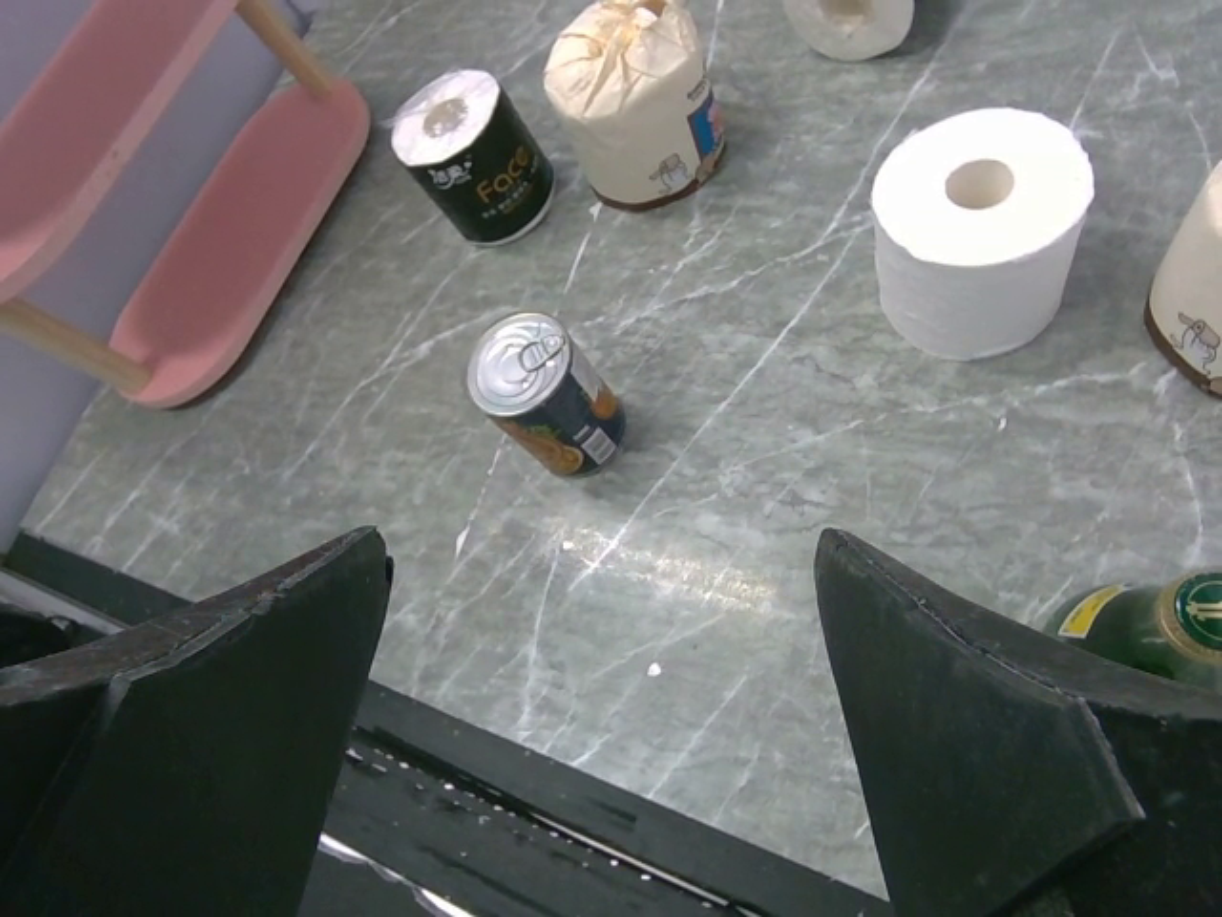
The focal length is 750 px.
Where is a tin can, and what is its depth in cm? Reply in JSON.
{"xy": [531, 381], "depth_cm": 45.9}
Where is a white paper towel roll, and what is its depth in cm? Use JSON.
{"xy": [982, 199], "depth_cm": 43.2}
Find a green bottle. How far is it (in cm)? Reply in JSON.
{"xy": [1152, 629], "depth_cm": 26.1}
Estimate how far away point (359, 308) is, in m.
0.691
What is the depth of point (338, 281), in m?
0.716
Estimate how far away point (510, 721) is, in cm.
49.3
